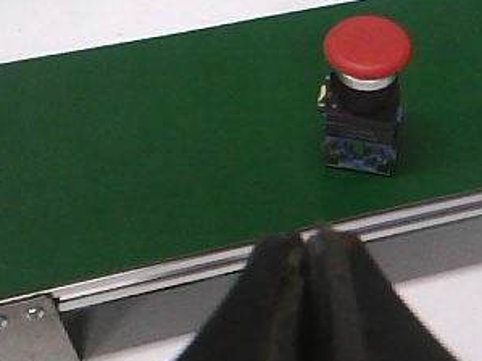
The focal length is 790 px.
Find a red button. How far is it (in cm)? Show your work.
Position in the image: (366, 47)
Edges: (324, 47), (411, 47)
Size in pixels = 411 - 324 = 87 px
True size ≈ 3.8 cm
Distance from the camera = focal length · true size / size in pixels = 790 · 3.8 / 87 = 34.5 cm
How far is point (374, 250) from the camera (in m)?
0.435
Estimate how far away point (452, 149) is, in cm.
39.5
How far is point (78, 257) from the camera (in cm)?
35.6
